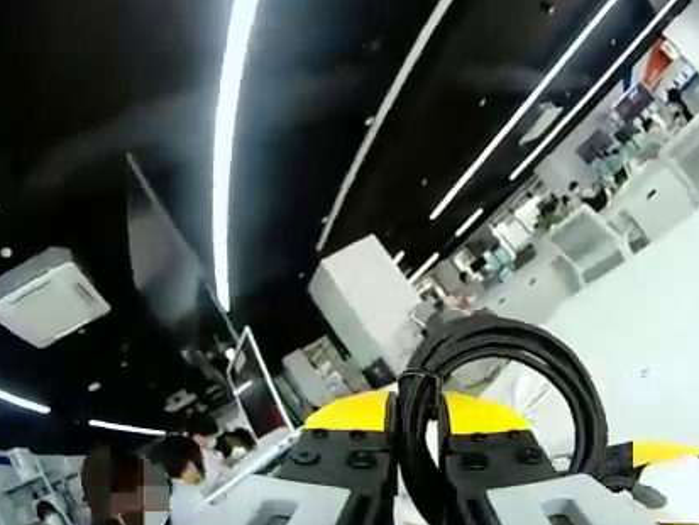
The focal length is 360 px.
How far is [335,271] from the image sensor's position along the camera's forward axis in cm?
502.0

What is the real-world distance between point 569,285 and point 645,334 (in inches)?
85.23

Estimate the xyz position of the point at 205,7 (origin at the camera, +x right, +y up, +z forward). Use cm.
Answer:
(-86.3, 133.7, 148.1)

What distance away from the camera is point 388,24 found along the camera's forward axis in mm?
2142

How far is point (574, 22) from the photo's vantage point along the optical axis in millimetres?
2813

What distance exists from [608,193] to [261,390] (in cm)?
292.3

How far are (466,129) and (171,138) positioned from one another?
3.29 m

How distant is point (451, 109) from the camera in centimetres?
347.8

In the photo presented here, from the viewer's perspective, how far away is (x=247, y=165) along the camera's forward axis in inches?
110.55

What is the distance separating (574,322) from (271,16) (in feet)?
7.01

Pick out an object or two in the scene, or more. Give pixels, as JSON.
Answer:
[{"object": "coiled cable", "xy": [505, 349]}]

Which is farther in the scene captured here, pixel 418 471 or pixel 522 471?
pixel 418 471

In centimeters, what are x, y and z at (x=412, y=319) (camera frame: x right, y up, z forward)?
(73.7, -68.4, 422.8)

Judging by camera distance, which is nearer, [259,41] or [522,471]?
[522,471]

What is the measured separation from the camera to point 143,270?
938 mm

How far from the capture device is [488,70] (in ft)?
10.19

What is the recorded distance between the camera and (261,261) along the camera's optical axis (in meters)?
4.26

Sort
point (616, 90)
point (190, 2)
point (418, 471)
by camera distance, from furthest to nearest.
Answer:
point (616, 90) > point (190, 2) > point (418, 471)
